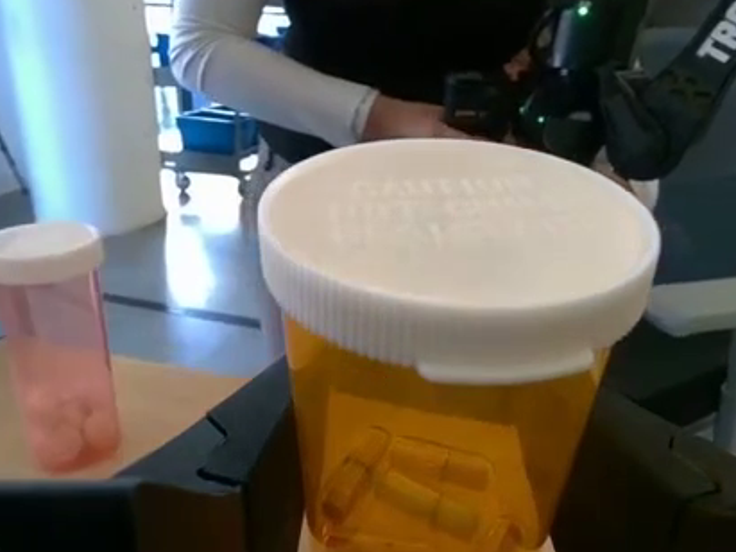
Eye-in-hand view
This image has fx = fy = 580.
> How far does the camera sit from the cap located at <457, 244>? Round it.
7cm
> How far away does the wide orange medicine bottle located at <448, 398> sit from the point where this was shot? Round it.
7cm
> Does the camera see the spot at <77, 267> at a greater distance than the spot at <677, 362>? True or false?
false
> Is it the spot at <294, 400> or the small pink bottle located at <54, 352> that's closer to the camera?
the spot at <294, 400>
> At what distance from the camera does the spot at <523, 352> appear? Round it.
6cm
